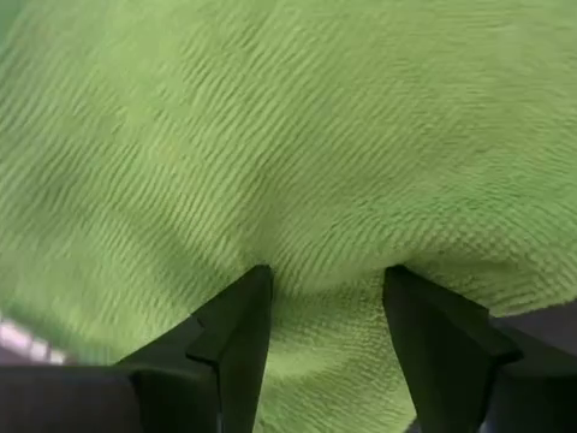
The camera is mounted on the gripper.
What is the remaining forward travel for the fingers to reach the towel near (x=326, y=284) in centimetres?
0.7 centimetres
